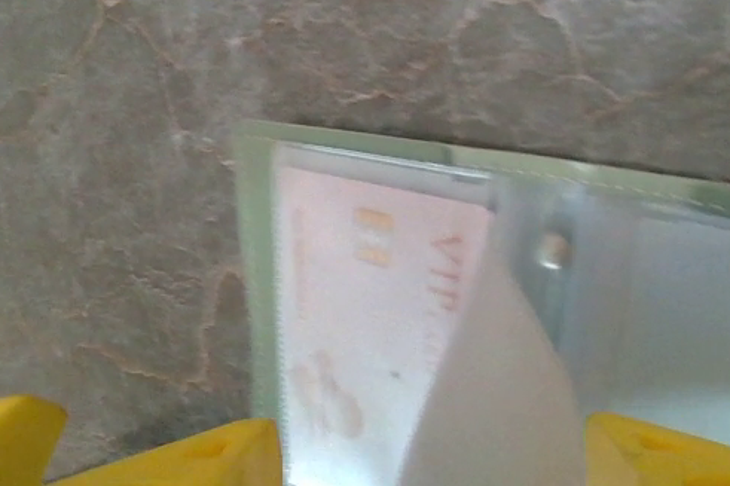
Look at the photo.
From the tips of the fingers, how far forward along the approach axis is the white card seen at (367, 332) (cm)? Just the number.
3.5
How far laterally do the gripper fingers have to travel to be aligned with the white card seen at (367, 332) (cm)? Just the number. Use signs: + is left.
1.3
